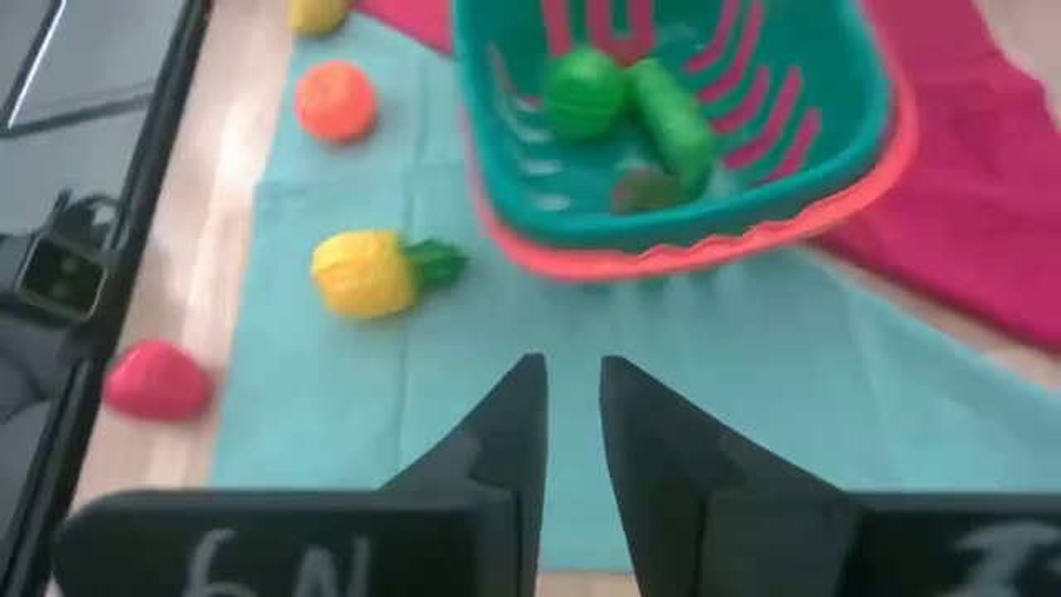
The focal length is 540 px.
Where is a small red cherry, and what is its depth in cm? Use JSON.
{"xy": [156, 387], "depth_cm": 28.7}
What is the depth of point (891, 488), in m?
0.223
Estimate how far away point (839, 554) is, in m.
0.041
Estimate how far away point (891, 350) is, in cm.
24.5
